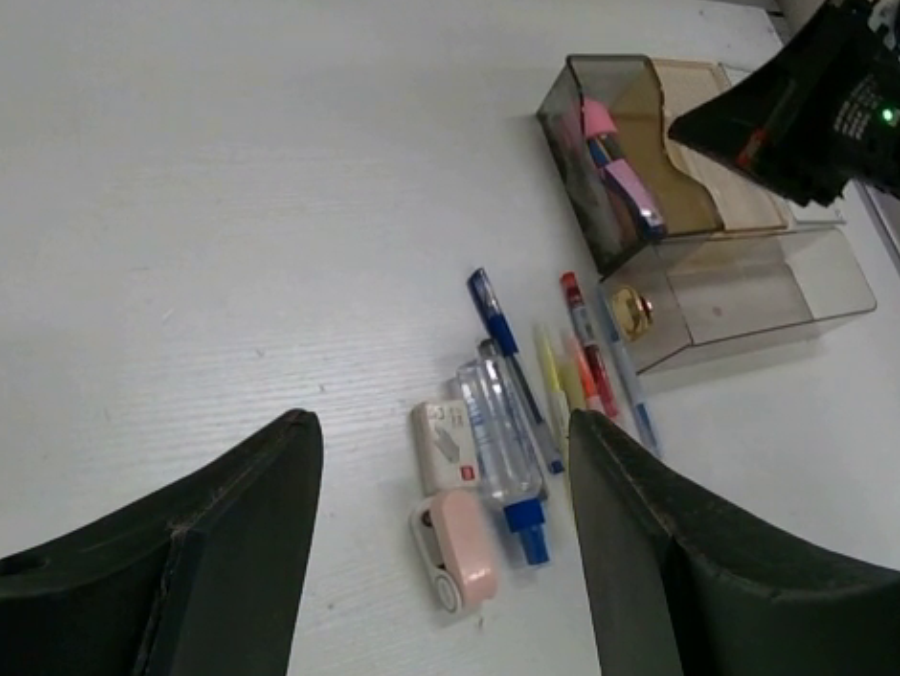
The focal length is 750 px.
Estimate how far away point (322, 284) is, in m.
0.46
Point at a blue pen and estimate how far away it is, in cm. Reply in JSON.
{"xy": [477, 284], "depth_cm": 50.6}
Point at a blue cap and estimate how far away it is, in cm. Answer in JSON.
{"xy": [525, 514], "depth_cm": 43.6}
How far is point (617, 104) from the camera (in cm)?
59.5
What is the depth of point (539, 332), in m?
0.52
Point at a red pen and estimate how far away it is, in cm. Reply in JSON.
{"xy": [579, 316], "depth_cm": 53.6}
